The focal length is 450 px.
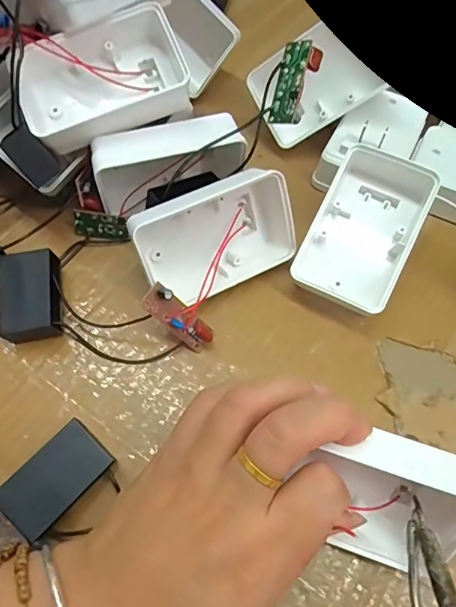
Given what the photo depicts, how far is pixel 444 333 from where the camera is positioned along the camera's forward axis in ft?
0.851

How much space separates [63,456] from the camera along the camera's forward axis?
0.208m

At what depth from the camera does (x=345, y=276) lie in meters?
0.268

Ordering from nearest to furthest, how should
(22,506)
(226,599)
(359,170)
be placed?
(226,599)
(22,506)
(359,170)

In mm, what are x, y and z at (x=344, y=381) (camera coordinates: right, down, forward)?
(64, 43, 247)

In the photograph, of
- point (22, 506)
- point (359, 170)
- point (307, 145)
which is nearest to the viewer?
point (22, 506)

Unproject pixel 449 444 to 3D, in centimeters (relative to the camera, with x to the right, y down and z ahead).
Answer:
(11.5, 7.3, 23.1)

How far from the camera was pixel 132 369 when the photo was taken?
244 millimetres

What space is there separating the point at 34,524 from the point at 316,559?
128 millimetres

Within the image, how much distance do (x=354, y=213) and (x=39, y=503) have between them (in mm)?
232

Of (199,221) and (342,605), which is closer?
(342,605)

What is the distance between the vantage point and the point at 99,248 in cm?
28.2

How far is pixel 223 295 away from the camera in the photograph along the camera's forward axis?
0.878 feet

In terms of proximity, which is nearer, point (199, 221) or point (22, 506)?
point (22, 506)

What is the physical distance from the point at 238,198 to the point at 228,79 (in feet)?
0.480

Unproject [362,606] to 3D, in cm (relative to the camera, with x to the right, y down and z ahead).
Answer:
(6.0, 13.4, 19.8)

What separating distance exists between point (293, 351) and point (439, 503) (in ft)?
0.329

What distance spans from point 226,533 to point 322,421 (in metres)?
0.051

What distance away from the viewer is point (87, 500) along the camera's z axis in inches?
8.52

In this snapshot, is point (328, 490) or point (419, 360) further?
point (419, 360)

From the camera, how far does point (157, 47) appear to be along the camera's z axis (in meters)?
0.270

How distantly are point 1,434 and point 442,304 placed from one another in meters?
0.256

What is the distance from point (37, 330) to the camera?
9.39 inches
